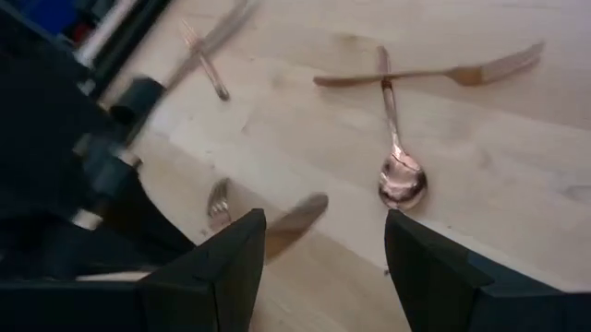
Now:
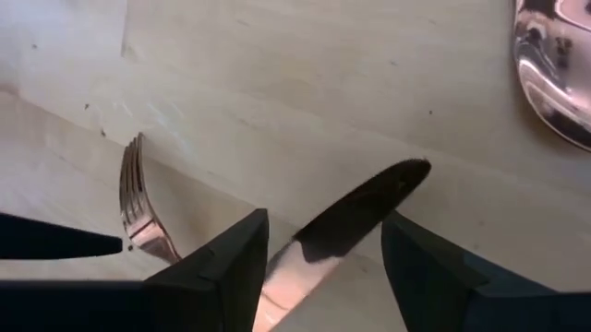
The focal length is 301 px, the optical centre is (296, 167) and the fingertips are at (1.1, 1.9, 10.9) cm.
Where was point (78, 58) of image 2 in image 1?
[215, 129]
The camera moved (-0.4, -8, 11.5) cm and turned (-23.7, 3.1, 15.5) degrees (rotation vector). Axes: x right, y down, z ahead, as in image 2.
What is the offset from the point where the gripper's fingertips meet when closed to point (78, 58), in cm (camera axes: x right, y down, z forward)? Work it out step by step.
Match in image 1: (215, 129)
Lens distortion: small
Without the rotation = (215, 129) rotated by (23.7, -3.1, -15.5) degrees = (158, 18)
Shift in x = 158 - 78 = 80 px
Pixels from centre = 158 - 296 = -138 px
Depth = (focal length * move right - pixels from centre * move ahead) / shift = (301 * (-0.4) - (-138) * 11.5) / 80 = (-120.4 - (-1587)) / 80 = 1466.6 / 80 = 18.3 cm
Right of the camera ≈ -13.4 cm
Down from the camera ≈ -6.8 cm
Offset = (right, down, depth) - fingertips = (-13.4, -6.8, 18.3) - (1.1, 1.9, 10.9) = (-14.5, -8.7, 7.4) cm
If I closed now, would that point be between the fingertips? no
